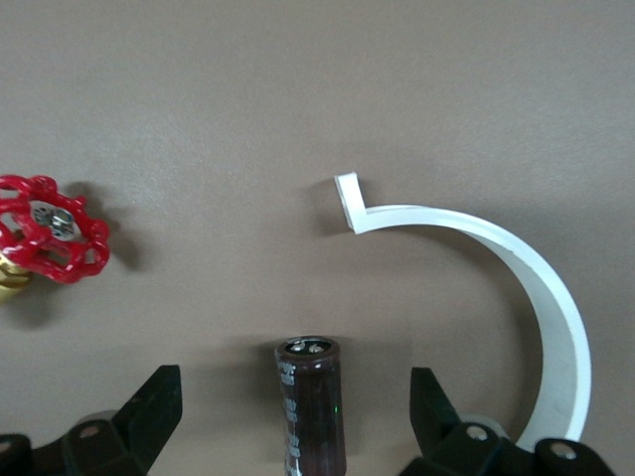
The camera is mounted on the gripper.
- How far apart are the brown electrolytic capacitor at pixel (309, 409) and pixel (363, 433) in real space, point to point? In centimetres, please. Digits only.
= 5.0
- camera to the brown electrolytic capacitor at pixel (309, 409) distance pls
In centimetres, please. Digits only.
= 16.8
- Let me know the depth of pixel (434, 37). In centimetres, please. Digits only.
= 18.4
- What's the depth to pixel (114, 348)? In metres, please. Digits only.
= 0.192
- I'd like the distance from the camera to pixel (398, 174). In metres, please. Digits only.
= 0.189
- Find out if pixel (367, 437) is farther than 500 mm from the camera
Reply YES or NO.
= NO
